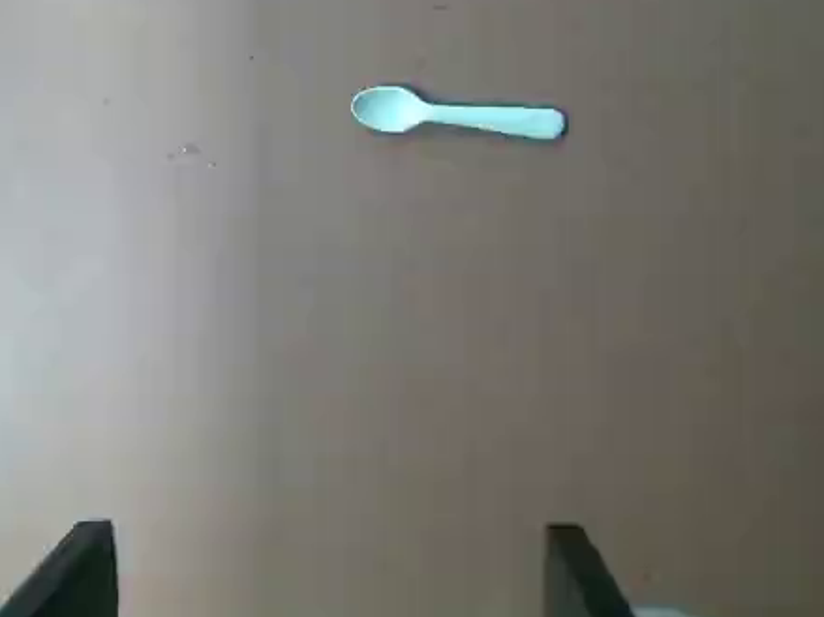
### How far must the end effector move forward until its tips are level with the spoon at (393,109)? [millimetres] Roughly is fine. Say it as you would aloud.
four hundred millimetres

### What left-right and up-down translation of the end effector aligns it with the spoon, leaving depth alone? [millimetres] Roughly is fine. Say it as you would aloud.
right by twenty millimetres, up by one hundred thirty-three millimetres

